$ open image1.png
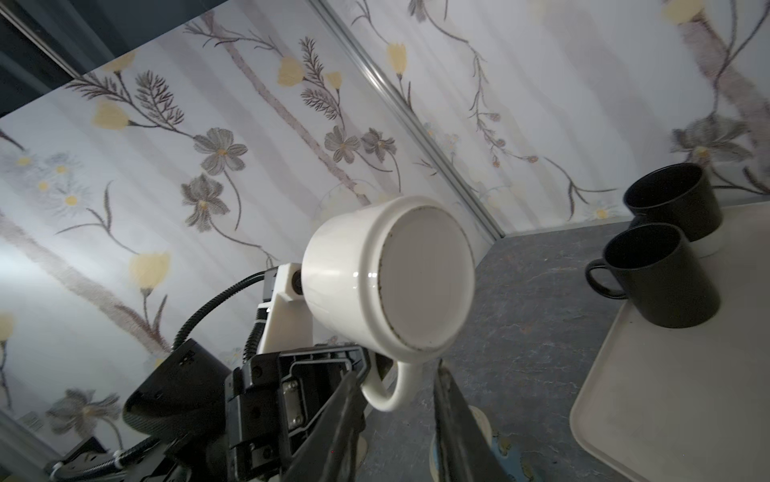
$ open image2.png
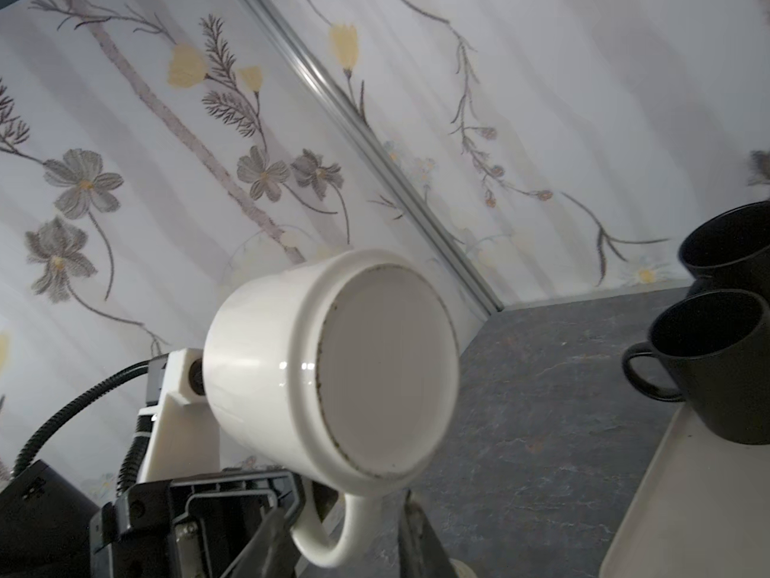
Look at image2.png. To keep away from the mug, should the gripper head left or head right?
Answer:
left
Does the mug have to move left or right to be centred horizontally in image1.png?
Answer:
left
